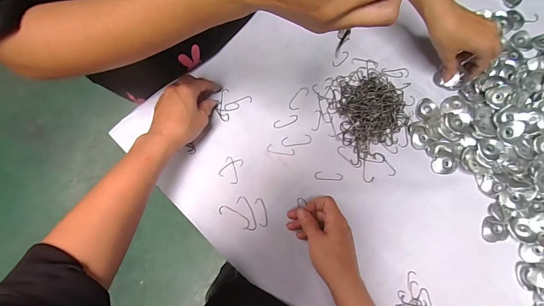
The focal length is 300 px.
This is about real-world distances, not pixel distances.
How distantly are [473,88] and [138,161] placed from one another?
0.498 m

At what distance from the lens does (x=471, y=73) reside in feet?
1.473

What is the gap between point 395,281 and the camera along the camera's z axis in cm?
41.1

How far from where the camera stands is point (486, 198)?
0.438m

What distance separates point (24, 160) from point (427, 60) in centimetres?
160.6

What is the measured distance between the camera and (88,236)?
10.59 inches

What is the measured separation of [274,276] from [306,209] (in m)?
0.101

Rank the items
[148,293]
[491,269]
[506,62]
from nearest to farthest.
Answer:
[491,269] < [506,62] < [148,293]

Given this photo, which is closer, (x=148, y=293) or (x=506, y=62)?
(x=506, y=62)

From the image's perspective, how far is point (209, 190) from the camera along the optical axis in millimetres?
433

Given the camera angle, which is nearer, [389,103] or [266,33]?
[389,103]

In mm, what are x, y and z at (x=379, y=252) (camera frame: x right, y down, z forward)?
(150, 139, 418)

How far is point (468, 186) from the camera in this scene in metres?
0.441

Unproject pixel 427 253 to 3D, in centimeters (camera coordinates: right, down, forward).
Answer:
(21.9, 14.1, 41.8)

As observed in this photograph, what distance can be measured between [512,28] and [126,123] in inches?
25.63

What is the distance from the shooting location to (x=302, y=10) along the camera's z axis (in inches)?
7.67

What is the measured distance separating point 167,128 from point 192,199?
12.2cm

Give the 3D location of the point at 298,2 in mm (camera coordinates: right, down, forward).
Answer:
(17, -95, 189)

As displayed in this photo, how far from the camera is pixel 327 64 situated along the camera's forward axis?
1.586 ft

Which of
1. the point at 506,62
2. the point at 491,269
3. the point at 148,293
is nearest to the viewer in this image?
the point at 491,269

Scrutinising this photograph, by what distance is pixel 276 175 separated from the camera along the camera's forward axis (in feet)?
1.454

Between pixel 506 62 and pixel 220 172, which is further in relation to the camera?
pixel 506 62

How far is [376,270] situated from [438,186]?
0.504ft
